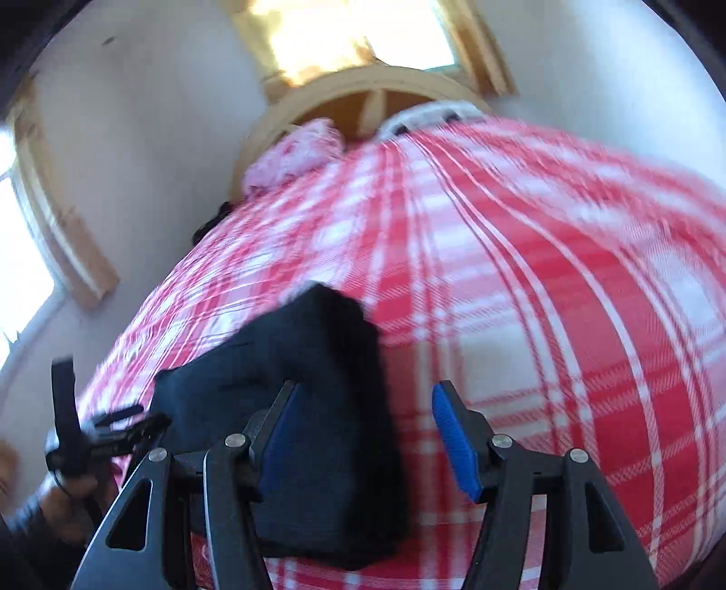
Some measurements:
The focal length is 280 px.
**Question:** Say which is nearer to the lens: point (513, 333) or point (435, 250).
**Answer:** point (513, 333)

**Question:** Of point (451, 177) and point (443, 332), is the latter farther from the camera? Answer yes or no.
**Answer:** no

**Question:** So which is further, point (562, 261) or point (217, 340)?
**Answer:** point (217, 340)

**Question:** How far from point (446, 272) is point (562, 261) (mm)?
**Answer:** 100 mm

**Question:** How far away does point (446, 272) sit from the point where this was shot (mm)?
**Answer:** 226 mm

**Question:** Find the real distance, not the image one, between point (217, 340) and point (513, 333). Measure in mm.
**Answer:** 356 mm

